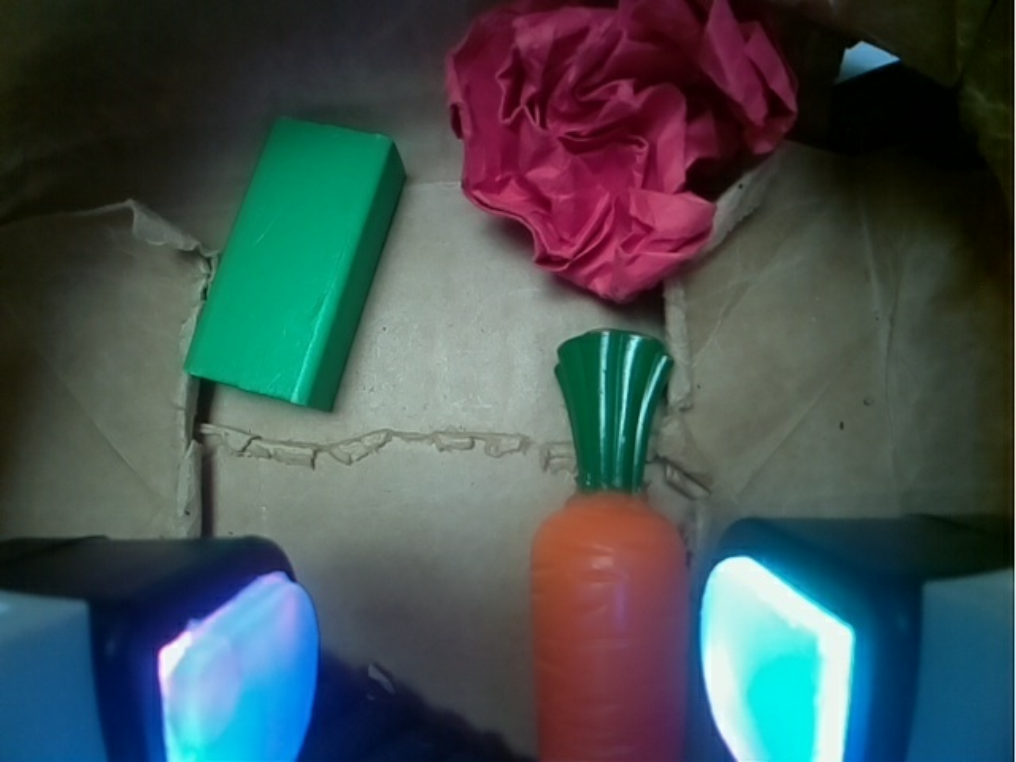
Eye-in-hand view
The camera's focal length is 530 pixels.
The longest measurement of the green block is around 6.0 cm.
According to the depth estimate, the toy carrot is 8.5 cm from the camera.
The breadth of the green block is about 3.1 cm.
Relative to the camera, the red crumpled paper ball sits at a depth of 9.2 cm.
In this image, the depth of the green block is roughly 10.8 cm.
